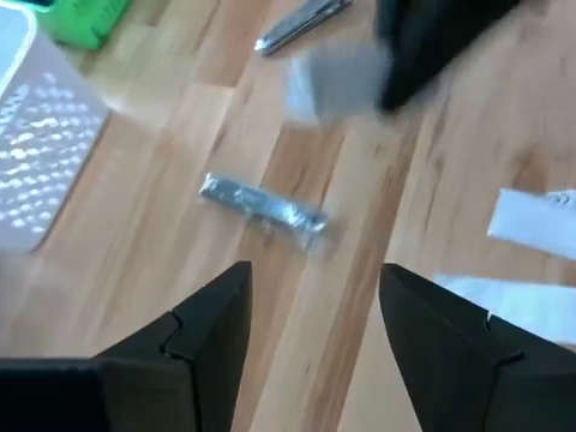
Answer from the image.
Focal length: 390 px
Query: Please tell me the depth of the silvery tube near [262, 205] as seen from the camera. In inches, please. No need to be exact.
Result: 9 inches
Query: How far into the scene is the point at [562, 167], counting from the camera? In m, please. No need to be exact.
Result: 0.22 metres
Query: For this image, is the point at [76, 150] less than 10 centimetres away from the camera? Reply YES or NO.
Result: NO
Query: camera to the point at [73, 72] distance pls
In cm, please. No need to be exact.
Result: 25 centimetres
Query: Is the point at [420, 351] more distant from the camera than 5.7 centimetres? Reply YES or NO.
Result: YES
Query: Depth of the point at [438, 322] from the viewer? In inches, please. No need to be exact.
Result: 3 inches
